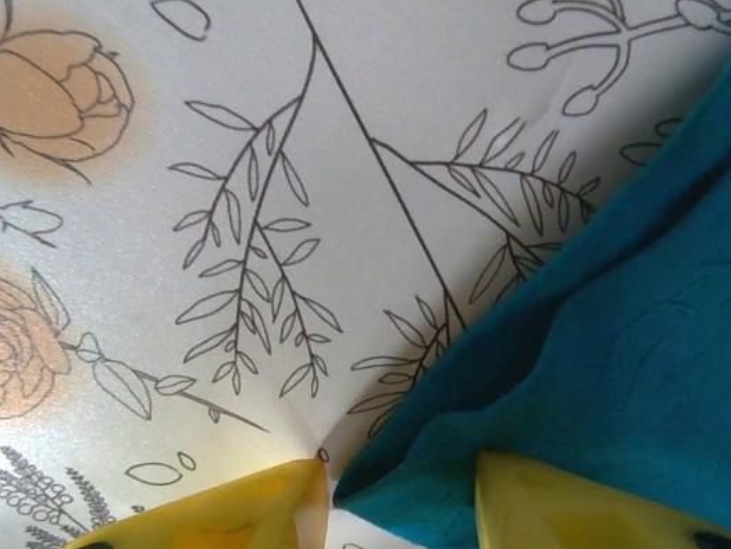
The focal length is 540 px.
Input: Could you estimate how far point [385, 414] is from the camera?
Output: approx. 8.7 centimetres
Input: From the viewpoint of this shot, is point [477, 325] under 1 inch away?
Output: no
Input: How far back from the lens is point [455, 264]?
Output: approx. 7.8 centimetres
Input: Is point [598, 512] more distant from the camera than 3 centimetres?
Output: yes
